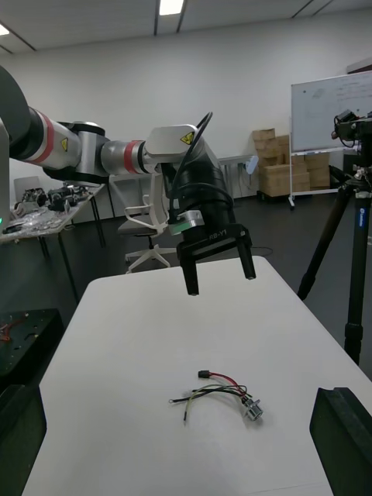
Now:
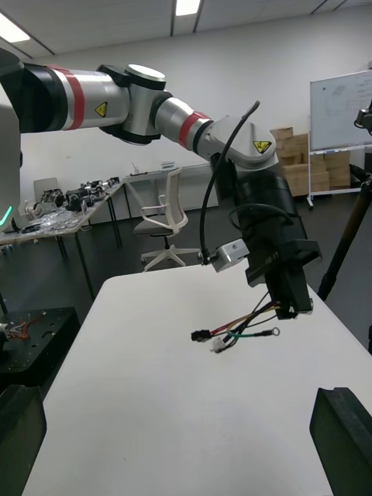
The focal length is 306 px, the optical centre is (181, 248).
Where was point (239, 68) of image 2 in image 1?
[222, 69]
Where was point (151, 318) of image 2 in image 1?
[136, 318]
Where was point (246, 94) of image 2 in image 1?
[229, 95]
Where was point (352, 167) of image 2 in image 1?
[331, 168]
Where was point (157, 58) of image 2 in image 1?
[141, 57]
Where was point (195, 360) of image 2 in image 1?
[180, 360]
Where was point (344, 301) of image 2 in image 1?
[324, 298]
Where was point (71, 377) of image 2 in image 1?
[57, 379]
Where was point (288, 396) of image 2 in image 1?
[269, 392]
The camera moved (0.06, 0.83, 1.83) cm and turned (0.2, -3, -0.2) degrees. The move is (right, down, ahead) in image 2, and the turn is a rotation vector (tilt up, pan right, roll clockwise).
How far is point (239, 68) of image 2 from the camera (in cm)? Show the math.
Same point in image 1: (222, 69)
Lens distortion: small
Corrected for the turn = (222, 69) rotated by (-0.2, 3, 0.2) degrees = (239, 69)
Parallax in y = 69 - 68 = 1 px, too small to triangulate
Estimated depth: about 451.6 cm
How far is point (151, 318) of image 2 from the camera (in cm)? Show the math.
Same point in image 1: (136, 318)
Lens distortion: small
Corrected for the turn = (136, 318) rotated by (-0.2, 3, 0.2) degrees = (152, 319)
Parallax in x = 152 - 151 = 1 px, too small to triangulate
Estimated depth: about 93.6 cm
